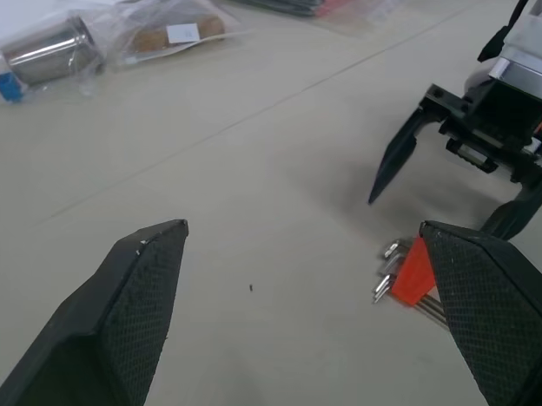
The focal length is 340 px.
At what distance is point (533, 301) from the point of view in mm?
60

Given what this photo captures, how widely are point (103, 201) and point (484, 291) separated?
10.22 inches

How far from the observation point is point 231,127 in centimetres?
32.6

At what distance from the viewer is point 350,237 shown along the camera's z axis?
0.227m

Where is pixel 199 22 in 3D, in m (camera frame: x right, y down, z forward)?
(-0.096, -0.243, 0.463)

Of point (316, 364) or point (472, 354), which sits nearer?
point (472, 354)

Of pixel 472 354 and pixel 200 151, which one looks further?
pixel 200 151

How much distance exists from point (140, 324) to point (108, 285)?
0.011 metres

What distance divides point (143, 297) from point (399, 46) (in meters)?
0.463

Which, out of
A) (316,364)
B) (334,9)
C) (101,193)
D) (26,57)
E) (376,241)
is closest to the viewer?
(316,364)

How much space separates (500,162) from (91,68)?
0.444 metres

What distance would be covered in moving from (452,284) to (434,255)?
1.1 centimetres

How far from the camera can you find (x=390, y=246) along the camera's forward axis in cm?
22.0

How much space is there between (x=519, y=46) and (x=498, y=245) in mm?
167

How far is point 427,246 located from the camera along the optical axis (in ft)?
0.325

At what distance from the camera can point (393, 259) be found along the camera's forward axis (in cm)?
21.3

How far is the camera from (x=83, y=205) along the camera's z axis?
0.262 meters

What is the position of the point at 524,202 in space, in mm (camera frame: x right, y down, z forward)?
(145, 0, 196)

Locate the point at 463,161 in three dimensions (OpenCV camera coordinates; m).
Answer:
(0.149, -0.032, 0.266)

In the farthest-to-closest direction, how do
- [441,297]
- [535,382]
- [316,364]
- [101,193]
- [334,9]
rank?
1. [334,9]
2. [101,193]
3. [316,364]
4. [441,297]
5. [535,382]

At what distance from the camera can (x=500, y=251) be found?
0.072 metres

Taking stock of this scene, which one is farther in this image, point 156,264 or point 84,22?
point 84,22

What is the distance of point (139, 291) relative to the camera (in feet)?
0.224
